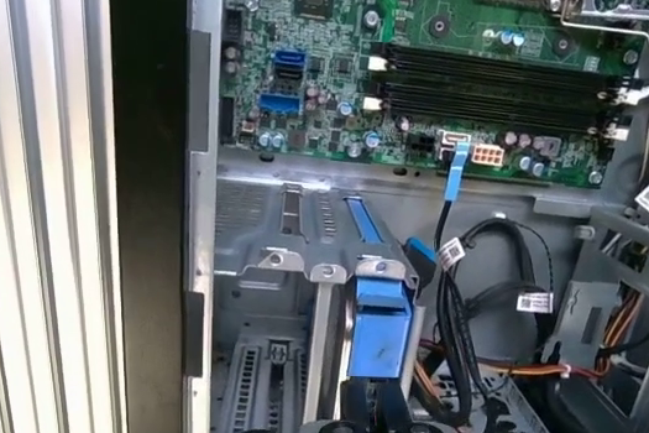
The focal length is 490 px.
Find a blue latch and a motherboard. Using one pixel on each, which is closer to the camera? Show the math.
Blue latch: at (382, 322), depth ≈ 17.9 cm
Motherboard: at (357, 60), depth ≈ 27.8 cm
Comparison: 17.9 < 27.8
Closer to the camera: blue latch
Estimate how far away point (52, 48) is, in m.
0.283
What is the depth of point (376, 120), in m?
0.291
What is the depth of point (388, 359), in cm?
18.5
